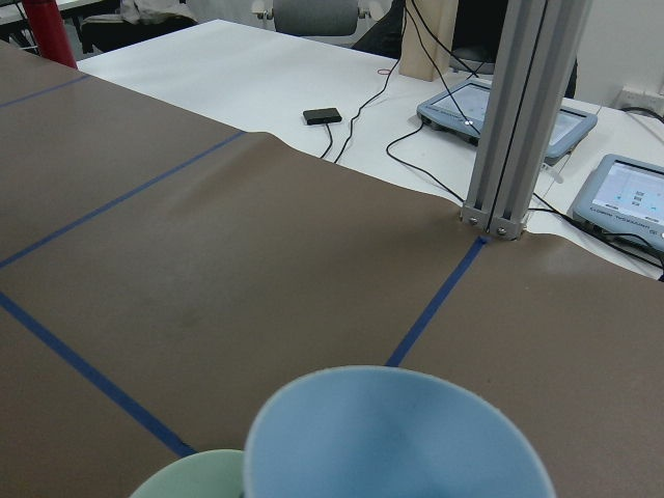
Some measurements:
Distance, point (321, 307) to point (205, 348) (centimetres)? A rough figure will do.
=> I'd say 11 centimetres.
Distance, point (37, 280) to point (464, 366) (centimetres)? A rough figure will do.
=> I'd say 42 centimetres.
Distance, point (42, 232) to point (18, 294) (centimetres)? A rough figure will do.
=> I'd say 10 centimetres.
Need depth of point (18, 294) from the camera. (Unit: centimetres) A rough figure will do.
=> That's 47 centimetres.
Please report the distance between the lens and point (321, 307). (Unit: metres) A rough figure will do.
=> 0.46 metres or so.
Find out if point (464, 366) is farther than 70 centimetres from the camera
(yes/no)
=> No.
